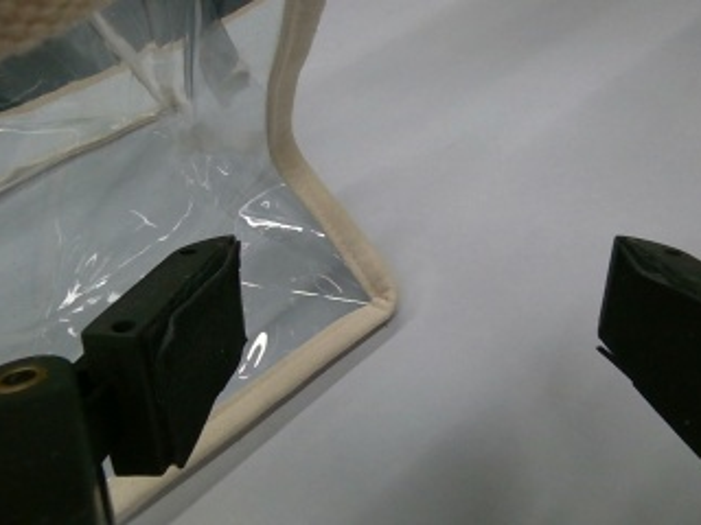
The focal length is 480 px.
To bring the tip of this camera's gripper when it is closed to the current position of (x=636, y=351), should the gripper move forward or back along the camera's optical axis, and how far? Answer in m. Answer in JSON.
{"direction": "back", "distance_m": 0.027}

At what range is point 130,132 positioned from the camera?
311 millimetres

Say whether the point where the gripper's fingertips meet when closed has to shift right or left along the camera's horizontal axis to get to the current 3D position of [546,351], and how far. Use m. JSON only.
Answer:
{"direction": "right", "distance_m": 0.041}

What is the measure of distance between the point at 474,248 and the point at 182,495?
0.125 metres

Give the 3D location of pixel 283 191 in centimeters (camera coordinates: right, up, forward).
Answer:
(-3.1, 3.4, 23.1)

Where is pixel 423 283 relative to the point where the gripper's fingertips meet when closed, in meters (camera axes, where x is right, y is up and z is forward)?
(0.008, -0.006, 0.061)

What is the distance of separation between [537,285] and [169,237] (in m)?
0.164

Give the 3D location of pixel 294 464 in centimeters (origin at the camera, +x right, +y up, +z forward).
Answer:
(-1.6, -5.8, 13.8)

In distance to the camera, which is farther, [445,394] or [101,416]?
[445,394]

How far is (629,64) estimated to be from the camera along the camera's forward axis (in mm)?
239

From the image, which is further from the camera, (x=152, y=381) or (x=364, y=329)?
(x=364, y=329)

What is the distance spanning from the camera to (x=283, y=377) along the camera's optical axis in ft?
0.497

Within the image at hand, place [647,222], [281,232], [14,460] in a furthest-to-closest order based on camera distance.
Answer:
1. [281,232]
2. [647,222]
3. [14,460]

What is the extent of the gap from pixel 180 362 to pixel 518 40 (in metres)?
0.287

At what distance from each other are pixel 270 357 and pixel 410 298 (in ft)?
0.172

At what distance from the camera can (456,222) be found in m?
0.189

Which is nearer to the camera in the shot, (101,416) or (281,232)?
(101,416)

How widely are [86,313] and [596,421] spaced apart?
7.66 inches

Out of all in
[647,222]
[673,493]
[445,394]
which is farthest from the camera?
[647,222]

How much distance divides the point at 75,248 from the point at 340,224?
0.148 meters

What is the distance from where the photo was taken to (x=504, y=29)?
11.68 inches

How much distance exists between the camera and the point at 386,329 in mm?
162

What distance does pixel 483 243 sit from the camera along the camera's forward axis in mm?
178

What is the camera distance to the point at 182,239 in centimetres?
22.4

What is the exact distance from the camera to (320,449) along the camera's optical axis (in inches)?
5.48

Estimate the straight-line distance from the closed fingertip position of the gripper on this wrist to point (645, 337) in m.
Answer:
0.046

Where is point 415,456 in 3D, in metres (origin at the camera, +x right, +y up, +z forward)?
(0.018, -0.054, 0.131)
